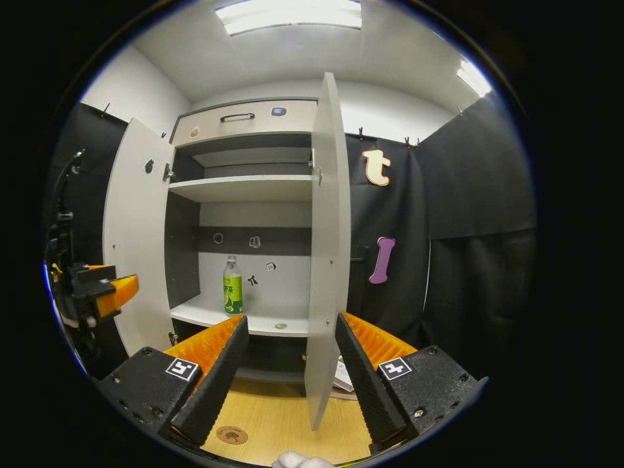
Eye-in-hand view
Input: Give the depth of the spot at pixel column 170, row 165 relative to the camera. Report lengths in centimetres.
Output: roughly 46.7 centimetres
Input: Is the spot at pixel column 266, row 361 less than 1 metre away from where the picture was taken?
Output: yes
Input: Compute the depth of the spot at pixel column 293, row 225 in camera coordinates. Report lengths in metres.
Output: roughly 0.735 metres
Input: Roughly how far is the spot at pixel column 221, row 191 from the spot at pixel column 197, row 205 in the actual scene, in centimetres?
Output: roughly 19.5 centimetres
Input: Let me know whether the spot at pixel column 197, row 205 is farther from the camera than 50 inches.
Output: no
